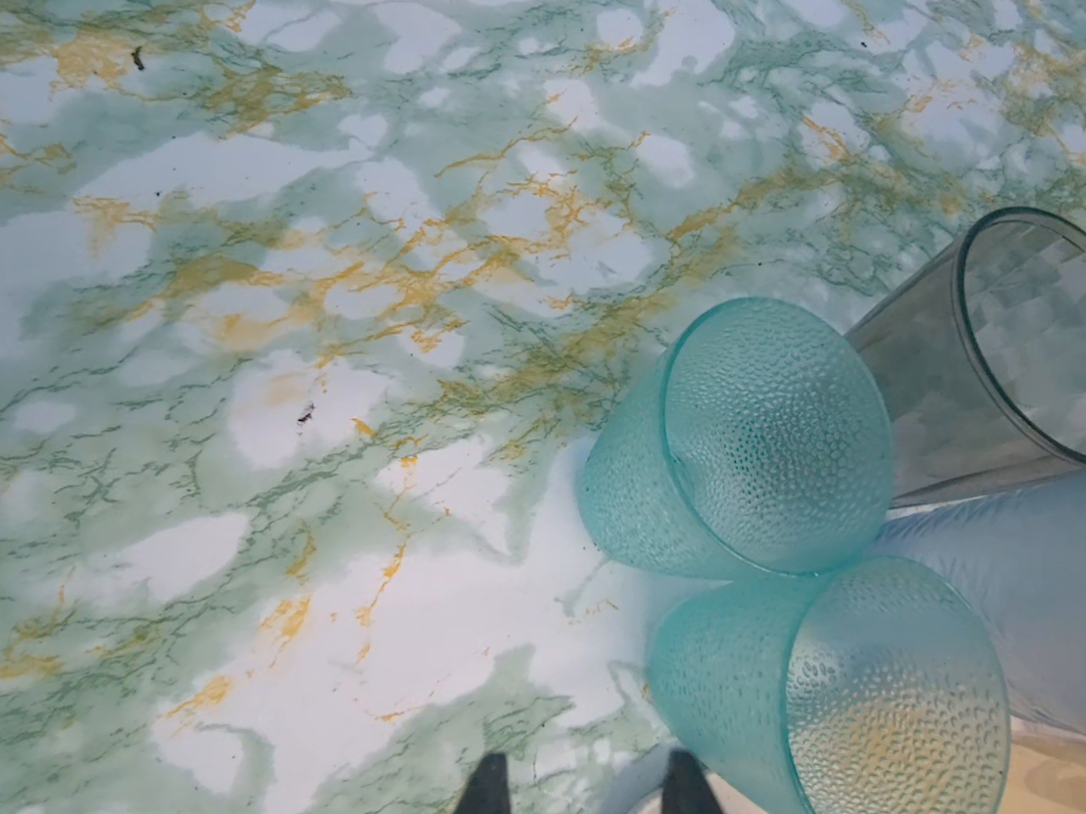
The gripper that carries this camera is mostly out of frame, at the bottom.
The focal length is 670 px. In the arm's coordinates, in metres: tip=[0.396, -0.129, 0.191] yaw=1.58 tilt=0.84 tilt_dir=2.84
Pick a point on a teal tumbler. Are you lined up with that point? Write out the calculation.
Teal tumbler: at (738, 475)
Going straight down, the gripper lands at: (424, 695)
Gap right in the picture ≈ 0.070 m
Gap up in the picture ≈ 0.059 m
Picture right, in the arm's axes = (cos(yaw), sin(yaw)) = (cos(1.58), sin(1.58)) = (-0.009, 1.000)
Picture up, in the arm's axes = (-sin(yaw), cos(yaw)) = (-1.000, -0.009)
Move = gap right × picture right + gap up × picture up = 0.070 × (-0.009, 1.000) + 0.059 × (-1.000, -0.009) = (-0.060, 0.069) m
Goal = tip + move = (0.396, -0.129) + (-0.060, 0.069) = (0.336, -0.060) m
Distance to move = √((-0.060)² + 0.069²) = 0.091 m
Lined up (within 0.02 m)? 0.091 ≥ 0.02, so no
